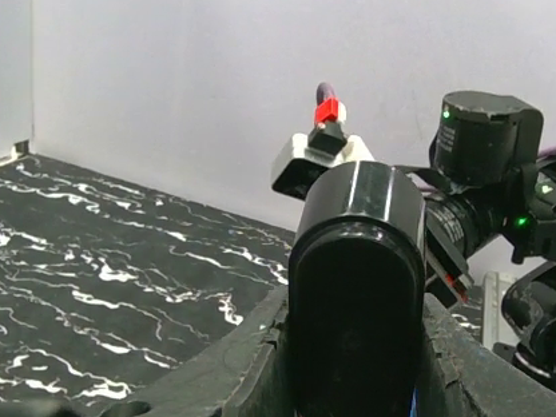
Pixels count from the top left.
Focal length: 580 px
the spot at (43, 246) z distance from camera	70.2 cm
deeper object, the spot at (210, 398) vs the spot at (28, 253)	the spot at (28, 253)
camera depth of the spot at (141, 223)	79.2 cm
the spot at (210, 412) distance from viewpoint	7.4 cm
